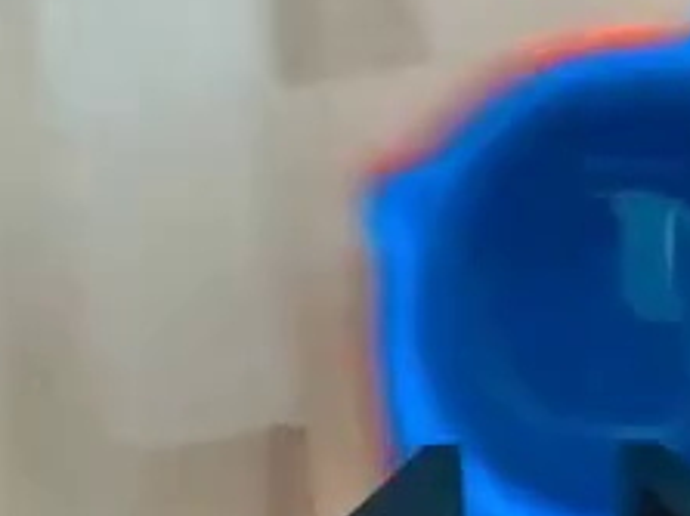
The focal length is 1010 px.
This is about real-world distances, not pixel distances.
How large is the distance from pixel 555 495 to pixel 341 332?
73 millimetres

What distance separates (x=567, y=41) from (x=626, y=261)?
0.203 ft

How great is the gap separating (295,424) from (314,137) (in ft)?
0.198

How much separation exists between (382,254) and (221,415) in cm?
7.9

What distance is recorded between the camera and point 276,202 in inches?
8.41

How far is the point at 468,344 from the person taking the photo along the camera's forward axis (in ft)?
0.514

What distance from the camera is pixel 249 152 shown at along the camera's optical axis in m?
0.215

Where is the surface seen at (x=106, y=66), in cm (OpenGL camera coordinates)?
(-5.0, 4.0, -22.1)

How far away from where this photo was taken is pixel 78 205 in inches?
8.72

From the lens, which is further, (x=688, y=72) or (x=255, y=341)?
(x=255, y=341)

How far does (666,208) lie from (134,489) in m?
0.127

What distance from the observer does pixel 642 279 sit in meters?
0.160

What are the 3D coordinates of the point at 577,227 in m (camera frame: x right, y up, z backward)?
(0.038, 0.005, -0.160)

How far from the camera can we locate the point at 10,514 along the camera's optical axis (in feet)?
0.730

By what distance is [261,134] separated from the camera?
0.215 meters

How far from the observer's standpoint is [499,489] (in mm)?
146

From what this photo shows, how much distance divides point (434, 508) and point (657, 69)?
0.281 ft

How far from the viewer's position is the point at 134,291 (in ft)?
0.717

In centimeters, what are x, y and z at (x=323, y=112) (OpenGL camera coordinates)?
(-0.4, 3.0, -21.2)

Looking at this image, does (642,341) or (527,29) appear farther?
(527,29)

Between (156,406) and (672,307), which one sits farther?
(156,406)
